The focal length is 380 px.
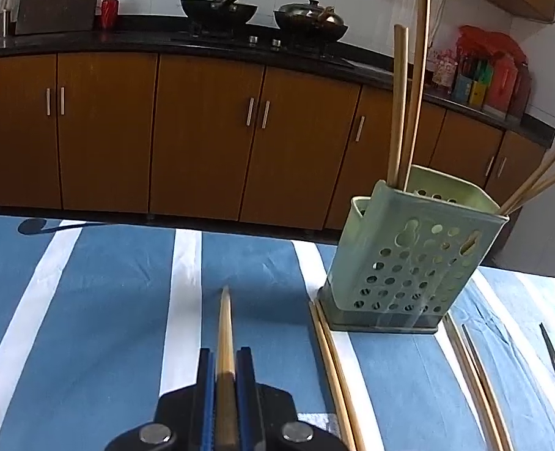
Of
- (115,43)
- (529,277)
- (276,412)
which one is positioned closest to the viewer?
(276,412)

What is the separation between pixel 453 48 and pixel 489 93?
1.178ft

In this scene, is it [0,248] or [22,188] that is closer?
[0,248]

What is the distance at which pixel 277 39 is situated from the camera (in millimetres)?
1535

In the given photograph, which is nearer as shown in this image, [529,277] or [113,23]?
[529,277]

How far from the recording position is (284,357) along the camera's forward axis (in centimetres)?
29.1

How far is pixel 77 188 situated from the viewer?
139.3 centimetres

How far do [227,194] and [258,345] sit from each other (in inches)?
50.40

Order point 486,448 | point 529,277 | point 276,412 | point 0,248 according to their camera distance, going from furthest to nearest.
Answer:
point 529,277 → point 0,248 → point 486,448 → point 276,412

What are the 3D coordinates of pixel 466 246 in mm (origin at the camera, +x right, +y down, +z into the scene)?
(167, 14, 300)

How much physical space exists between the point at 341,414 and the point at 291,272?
17.2cm

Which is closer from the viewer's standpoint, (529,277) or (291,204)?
(529,277)

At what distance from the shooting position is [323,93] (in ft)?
4.51

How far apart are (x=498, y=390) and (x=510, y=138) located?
5.576 ft

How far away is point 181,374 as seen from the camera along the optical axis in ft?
0.82

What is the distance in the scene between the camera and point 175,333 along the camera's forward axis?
0.935 ft

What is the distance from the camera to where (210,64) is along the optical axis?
4.098ft

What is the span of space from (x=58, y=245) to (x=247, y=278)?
20.0 centimetres

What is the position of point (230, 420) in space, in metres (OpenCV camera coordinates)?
(-0.011, 0.051, 0.088)

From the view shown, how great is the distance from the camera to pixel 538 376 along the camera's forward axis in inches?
13.09

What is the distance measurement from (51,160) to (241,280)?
4.325 feet

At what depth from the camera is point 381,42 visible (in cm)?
183.7

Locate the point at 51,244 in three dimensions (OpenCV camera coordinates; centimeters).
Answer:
(-23.2, 1.5, 33.8)
